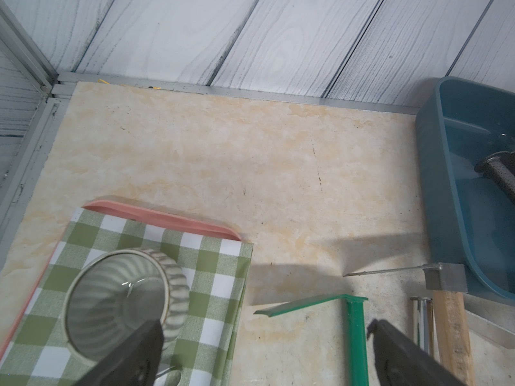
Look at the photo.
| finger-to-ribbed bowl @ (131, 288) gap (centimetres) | 22 |
